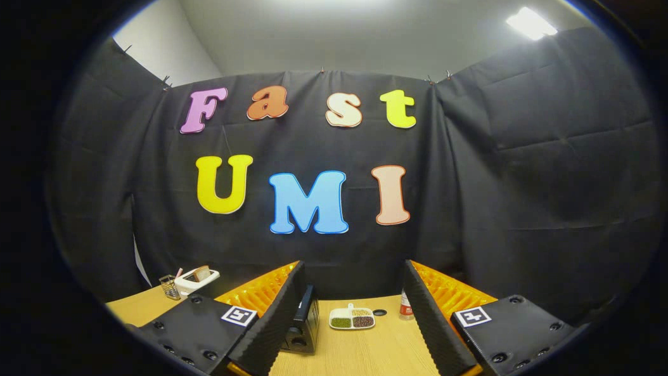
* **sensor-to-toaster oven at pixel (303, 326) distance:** 38.0 cm
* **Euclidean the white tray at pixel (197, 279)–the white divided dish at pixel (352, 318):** 57.9 cm
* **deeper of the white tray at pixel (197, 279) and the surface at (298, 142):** the surface at (298, 142)
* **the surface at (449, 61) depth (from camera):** 166.3 cm
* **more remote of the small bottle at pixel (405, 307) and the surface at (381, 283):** the surface at (381, 283)
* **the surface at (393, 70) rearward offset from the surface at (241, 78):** 98.3 cm
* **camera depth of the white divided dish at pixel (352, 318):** 59.0 cm
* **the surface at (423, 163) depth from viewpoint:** 98.4 cm
